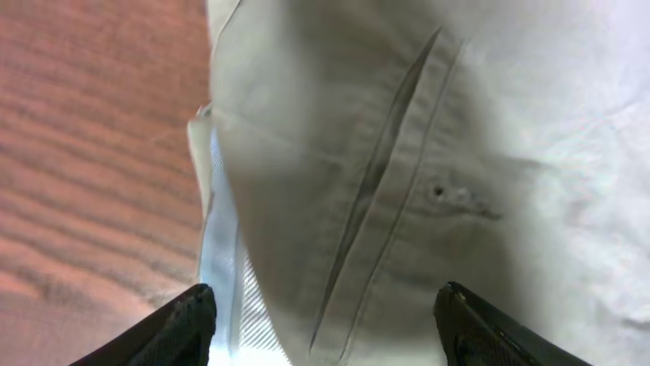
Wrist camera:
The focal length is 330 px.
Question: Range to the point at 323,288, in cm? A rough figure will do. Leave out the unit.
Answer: 15

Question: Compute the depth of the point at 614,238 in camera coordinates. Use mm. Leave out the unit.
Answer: 165

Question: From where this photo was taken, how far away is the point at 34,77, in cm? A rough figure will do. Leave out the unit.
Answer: 15

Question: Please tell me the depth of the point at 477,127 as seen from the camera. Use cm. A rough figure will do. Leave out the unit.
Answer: 16

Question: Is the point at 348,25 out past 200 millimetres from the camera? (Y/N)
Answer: N

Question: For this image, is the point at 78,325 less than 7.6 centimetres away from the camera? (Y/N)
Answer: N

